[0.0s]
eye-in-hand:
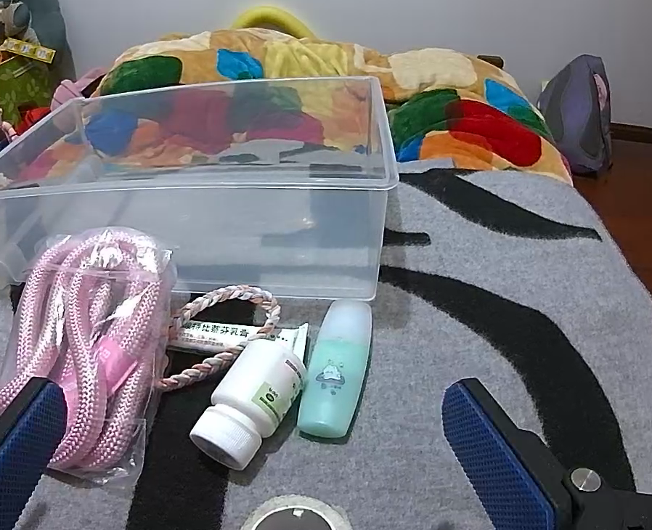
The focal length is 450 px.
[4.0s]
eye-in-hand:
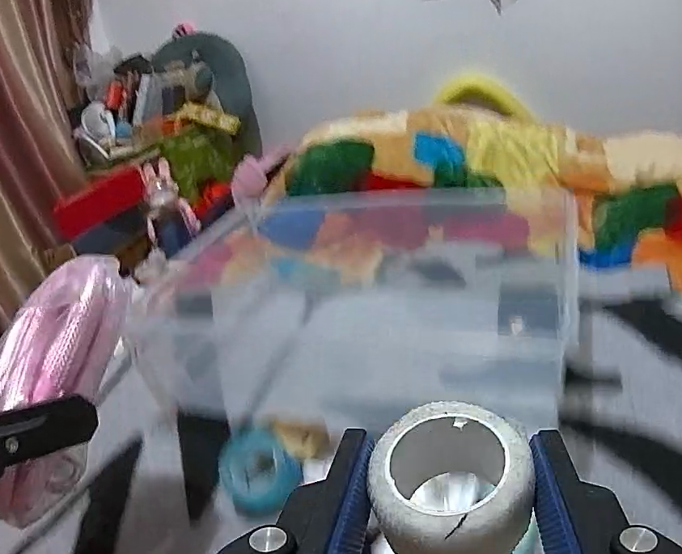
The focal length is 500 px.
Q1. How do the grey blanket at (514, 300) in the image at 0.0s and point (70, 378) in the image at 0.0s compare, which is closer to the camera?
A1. Point (70, 378) in the image at 0.0s

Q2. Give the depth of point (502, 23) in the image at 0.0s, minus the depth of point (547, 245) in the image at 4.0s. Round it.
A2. 47 inches

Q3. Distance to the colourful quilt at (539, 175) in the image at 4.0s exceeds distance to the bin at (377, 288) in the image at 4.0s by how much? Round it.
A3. 17 inches

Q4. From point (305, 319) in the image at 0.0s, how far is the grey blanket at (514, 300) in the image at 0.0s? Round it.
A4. 4 inches

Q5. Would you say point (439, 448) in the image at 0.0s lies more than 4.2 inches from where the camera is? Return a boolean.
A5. True

